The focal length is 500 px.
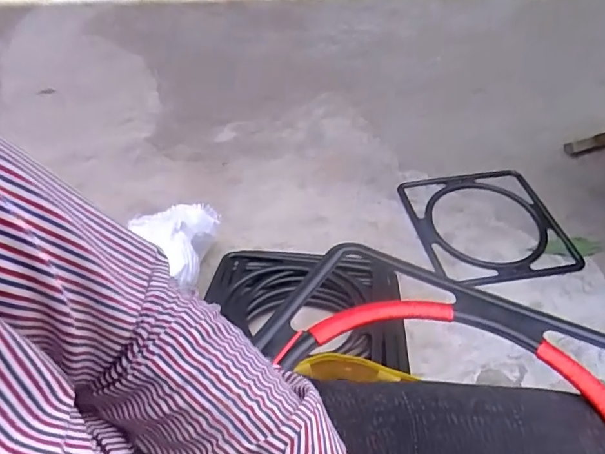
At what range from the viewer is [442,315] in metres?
0.423

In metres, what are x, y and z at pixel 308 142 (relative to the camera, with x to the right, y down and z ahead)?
(0.016, -0.216, 1.284)

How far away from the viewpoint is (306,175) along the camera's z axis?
124.5 cm

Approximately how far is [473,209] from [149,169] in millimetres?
800

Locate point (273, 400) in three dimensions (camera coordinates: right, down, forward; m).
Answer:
(-0.017, 0.101, 0.290)

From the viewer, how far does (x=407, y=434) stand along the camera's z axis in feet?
1.089

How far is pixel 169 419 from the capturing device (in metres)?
0.282

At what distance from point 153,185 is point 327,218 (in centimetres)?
45.7

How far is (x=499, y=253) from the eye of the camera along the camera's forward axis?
1.053 meters

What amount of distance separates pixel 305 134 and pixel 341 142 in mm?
97

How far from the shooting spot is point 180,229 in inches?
36.87

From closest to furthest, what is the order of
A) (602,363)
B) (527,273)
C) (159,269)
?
(159,269) → (602,363) → (527,273)

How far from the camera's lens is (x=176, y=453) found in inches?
11.23

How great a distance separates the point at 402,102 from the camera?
150.8 centimetres

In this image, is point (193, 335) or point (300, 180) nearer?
point (193, 335)

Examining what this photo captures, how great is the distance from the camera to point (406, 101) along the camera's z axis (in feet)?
4.955

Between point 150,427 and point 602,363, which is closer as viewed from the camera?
point 150,427

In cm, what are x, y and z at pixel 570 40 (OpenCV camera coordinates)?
(86.5, -60.1, 161.5)

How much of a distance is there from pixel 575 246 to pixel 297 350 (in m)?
0.886

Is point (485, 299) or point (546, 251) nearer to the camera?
point (485, 299)

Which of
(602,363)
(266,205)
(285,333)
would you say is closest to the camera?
(285,333)

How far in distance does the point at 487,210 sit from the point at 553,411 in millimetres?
838

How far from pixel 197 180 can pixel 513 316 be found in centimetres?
95.4
